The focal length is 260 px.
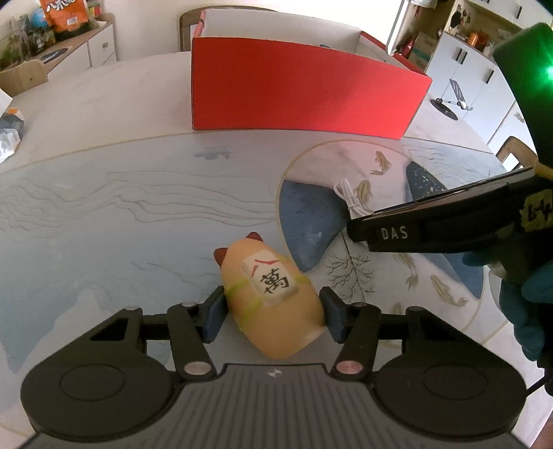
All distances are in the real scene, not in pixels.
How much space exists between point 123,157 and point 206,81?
0.108 metres

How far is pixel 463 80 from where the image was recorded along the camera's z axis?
1431mm

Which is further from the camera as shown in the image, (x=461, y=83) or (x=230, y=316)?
(x=461, y=83)

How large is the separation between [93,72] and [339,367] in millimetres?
562

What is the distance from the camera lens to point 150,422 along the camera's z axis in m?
0.039

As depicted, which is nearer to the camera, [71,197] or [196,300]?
[196,300]

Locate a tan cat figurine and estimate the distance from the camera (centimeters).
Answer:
(273,297), 11.8 centimeters

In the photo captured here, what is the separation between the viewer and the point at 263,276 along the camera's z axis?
124mm

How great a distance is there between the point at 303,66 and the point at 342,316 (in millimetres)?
218

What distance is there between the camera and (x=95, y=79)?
0.311 meters

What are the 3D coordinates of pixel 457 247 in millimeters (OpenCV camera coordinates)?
(66, 5, 77)

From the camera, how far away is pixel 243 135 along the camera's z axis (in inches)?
10.16

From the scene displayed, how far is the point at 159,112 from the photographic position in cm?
26.4

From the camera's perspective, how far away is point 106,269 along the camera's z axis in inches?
6.17

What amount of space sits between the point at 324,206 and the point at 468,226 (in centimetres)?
15.4

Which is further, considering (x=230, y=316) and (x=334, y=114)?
(x=334, y=114)

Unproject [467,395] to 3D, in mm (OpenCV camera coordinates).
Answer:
(46, 39, 40)

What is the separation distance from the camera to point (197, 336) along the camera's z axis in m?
0.078
